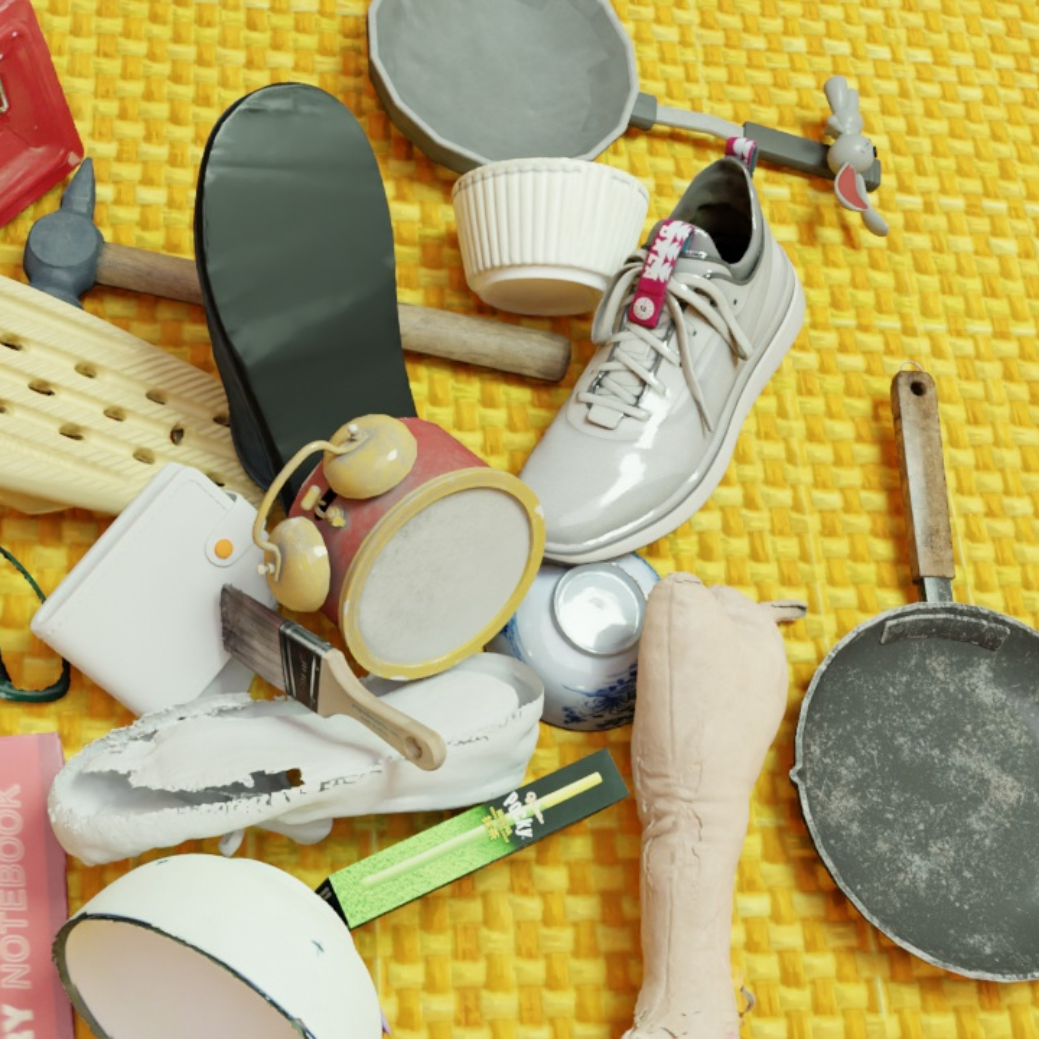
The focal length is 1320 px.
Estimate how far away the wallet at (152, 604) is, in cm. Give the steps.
Edge pixels: (252, 503), (101, 688)
True size across the view ≈ 12.3 cm
Size in the image = √((252 - 101)² + (688 - 503)²) = 239 px
Depth = focal length × true size / size in the image = 1320 × 12.3 / 239 = 67.9 cm
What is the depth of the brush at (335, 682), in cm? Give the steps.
Edge pixels: (220, 614), (445, 758)
True size across the view ≈ 12.6 cm
Size in the image = √((445 - 220)² + (758 - 614)²) = 267 px
Depth = focal length × true size / size in the image = 1320 × 12.6 / 267 = 62.3 cm
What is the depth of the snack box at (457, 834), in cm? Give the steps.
Edge pixels: (330, 906), (618, 769)
True size across the view ≈ 15.7 cm
Size in the image = √((618 - 330)² + (906 - 769)²) = 319 px
Depth = focal length × true size / size in the image = 1320 × 15.7 / 319 = 65.0 cm
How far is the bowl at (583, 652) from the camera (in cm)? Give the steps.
Edge pixels: (576, 565), (576, 731)
True size across the view ≈ 9.0 cm
Size in the image = 731 - 565 = 166 px
Depth = focal length × true size / size in the image = 1320 × 9.0 / 166 = 71.6 cm
